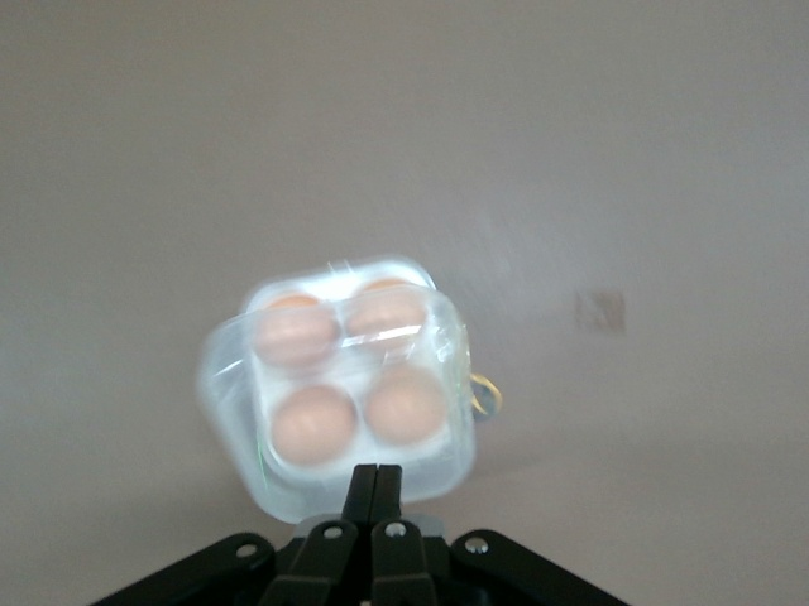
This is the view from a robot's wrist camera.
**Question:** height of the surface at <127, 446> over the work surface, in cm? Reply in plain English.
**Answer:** Its height is 0.0 centimeters.

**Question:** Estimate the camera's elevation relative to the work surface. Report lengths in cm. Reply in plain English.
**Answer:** It's 27.8 centimeters up.

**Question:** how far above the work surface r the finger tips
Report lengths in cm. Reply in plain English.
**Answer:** The tips are 10.7 centimeters up.

